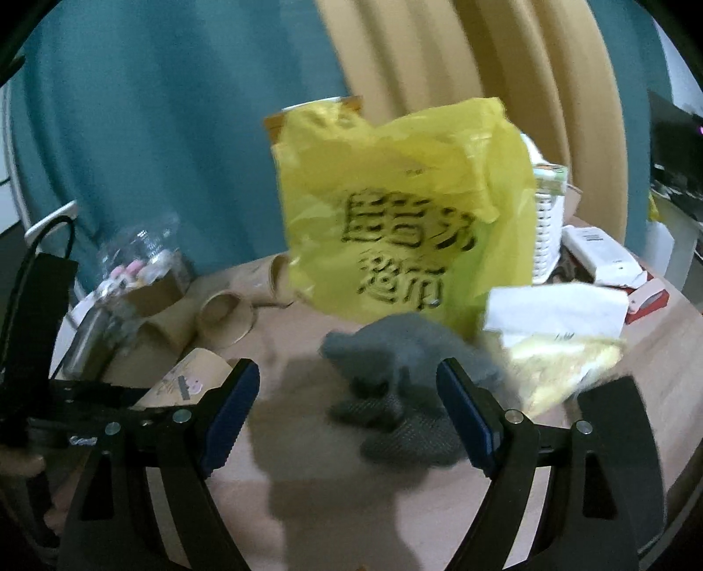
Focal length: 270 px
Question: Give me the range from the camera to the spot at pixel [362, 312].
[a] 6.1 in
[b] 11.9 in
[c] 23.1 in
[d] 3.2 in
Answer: [b] 11.9 in

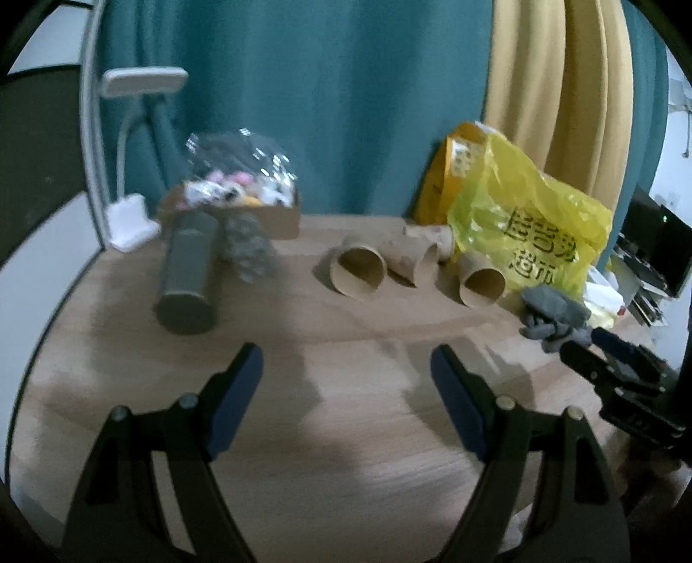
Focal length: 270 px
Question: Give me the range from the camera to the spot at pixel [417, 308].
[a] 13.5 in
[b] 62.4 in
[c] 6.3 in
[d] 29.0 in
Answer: [a] 13.5 in

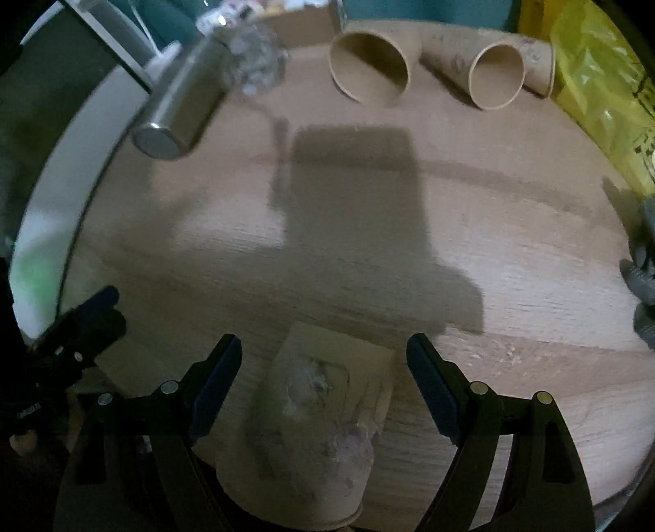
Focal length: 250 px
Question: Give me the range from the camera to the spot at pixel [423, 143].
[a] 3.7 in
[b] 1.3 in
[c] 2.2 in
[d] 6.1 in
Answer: [d] 6.1 in

